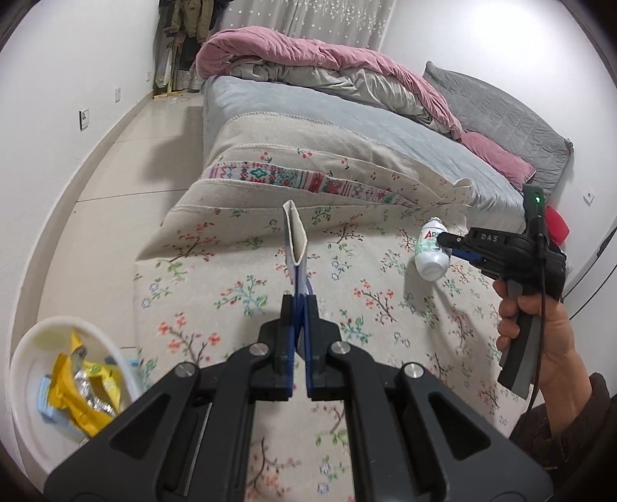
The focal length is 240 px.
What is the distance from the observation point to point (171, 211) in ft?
0.732

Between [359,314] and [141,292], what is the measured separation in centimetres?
22.2

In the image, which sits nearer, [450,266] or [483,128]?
[450,266]

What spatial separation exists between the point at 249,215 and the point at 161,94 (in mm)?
2552

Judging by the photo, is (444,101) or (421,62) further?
(421,62)

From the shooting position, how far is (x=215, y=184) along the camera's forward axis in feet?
0.728

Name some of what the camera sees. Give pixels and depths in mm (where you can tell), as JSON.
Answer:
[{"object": "flattened blue carton", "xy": [295, 239]}, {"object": "grey pillow", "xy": [501, 112]}, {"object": "white trash bin", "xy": [27, 355]}, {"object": "floral bedspread", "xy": [239, 270], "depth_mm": 238}, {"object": "bottle", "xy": [431, 251], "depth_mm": 268}]

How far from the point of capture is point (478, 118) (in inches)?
56.07

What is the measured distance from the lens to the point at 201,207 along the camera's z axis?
219 mm

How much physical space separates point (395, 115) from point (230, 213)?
1105 millimetres

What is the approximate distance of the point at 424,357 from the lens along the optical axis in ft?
0.698

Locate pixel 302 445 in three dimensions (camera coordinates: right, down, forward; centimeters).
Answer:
(0.3, 15.5, 13.4)

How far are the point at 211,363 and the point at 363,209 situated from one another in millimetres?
265

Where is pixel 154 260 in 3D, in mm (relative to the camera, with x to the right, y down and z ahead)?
(-151, 17, 215)

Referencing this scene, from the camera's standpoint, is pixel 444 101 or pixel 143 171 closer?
pixel 143 171

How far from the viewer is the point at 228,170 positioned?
0.737 ft

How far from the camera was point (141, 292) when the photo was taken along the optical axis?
0.618ft

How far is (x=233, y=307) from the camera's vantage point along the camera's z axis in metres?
0.208
